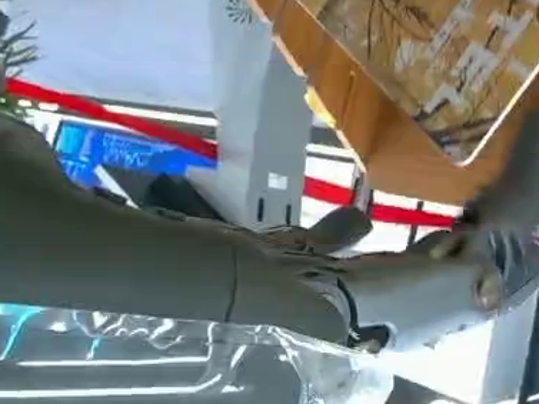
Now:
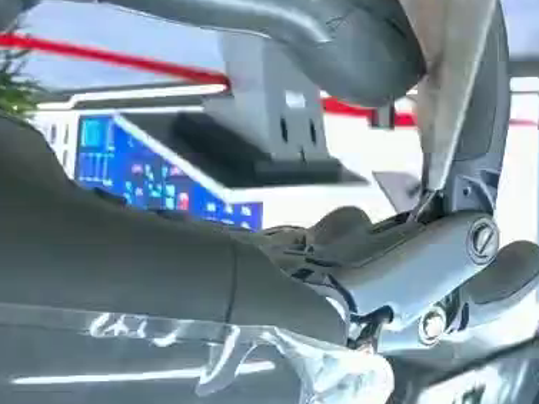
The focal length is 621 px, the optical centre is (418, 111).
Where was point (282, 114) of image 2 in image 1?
[262, 194]
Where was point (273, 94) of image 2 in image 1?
[257, 174]
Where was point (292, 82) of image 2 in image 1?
[278, 162]
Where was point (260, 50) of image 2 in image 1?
[254, 127]
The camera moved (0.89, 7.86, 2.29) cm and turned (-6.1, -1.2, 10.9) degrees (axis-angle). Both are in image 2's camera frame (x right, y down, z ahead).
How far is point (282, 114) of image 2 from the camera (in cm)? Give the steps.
In image 1: (262, 194)
Lens distortion: small
With the camera's turn undone = (262, 194) rotated by (6.1, 1.2, -10.9) degrees = (289, 154)
Disparity in y = 154 - 114 = 40 px
Pixels from centre = 154 - 111 = 43 px
Depth = (focal length × move down - pixels from centre × move ahead) / disparity = (621 × 7.86 - 43 × 2.29) / 40 = (4881.06 - 98.47) / 40 = 4782.59 / 40 = 119.6 cm
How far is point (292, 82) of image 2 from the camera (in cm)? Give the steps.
In image 1: (278, 162)
Lens distortion: small
With the camera's turn undone = (278, 162) rotated by (6.1, 1.2, -10.9) degrees = (298, 120)
Disparity in y = 120 - 82 = 38 px
Pixels from centre = 120 - 111 = 9 px
Depth = (focal length × move down - pixels from centre × move ahead) / disparity = (621 × 7.86 - 9 × 2.29) / 38 = (4881.06 - 20.61) / 38 = 4860.45 / 38 = 127.9 cm
